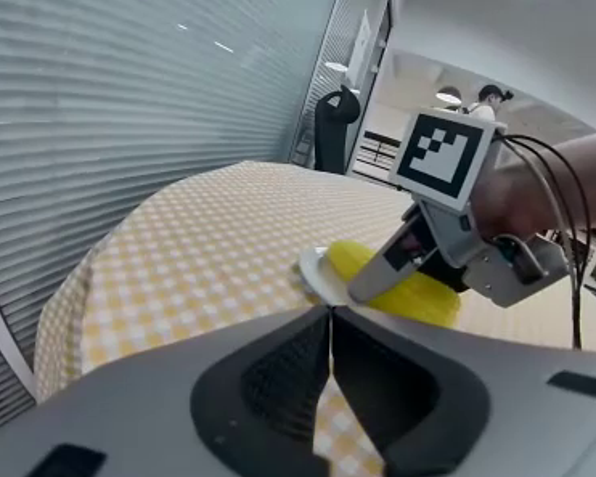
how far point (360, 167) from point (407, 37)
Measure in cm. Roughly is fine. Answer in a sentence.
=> The Euclidean distance from point (360, 167) to point (407, 37) measures 178cm.
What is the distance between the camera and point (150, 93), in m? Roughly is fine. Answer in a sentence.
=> From the lens, point (150, 93) is about 0.37m away.
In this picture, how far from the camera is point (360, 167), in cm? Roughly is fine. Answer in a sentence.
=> Measured from the camera, point (360, 167) is 314cm away.
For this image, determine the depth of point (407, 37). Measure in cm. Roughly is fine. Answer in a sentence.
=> Point (407, 37) is at a depth of 204cm.
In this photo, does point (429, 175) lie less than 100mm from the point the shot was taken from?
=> no
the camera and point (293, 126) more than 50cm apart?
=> yes
